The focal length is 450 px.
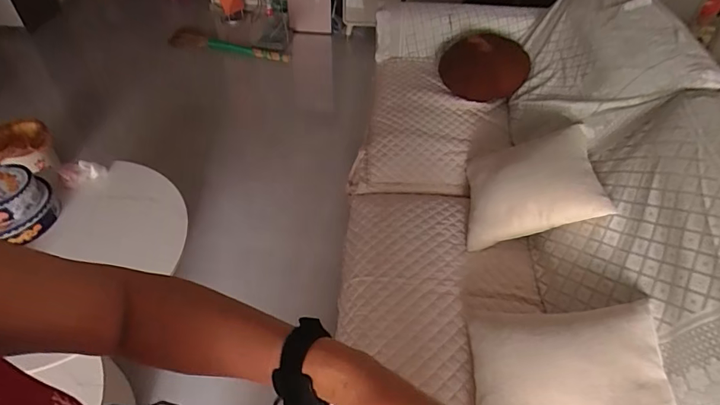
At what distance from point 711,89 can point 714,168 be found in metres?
0.307

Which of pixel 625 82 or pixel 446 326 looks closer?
pixel 446 326

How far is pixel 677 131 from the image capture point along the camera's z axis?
115.0 centimetres

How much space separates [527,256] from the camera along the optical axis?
1387 mm

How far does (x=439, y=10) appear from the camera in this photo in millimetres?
1962

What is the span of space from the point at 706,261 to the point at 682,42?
72.3 centimetres

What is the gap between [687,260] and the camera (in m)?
1.004

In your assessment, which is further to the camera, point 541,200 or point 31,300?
point 541,200

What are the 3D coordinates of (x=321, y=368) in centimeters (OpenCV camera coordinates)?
(-2.8, 11.9, 32.7)

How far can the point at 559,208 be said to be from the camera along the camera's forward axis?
1240 mm

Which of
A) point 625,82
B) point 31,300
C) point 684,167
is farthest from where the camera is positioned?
point 625,82

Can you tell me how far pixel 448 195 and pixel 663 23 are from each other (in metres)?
0.827

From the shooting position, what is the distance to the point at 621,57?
4.661 ft

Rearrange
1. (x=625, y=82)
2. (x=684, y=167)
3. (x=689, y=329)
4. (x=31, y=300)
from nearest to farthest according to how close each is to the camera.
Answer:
(x=31, y=300) → (x=689, y=329) → (x=684, y=167) → (x=625, y=82)

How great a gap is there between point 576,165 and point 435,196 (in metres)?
0.437

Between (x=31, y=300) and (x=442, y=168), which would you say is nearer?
(x=31, y=300)

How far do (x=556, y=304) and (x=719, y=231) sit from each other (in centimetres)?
40.4

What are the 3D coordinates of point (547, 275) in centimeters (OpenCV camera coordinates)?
(52.4, 20.4, 130.5)

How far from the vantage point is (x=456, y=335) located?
45.09 inches

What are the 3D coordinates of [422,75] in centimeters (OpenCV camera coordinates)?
(27.3, -55.7, 197.5)

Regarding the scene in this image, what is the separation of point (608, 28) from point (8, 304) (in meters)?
1.740

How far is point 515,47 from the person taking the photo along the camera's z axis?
182.9cm

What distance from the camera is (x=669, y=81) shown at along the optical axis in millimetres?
1303
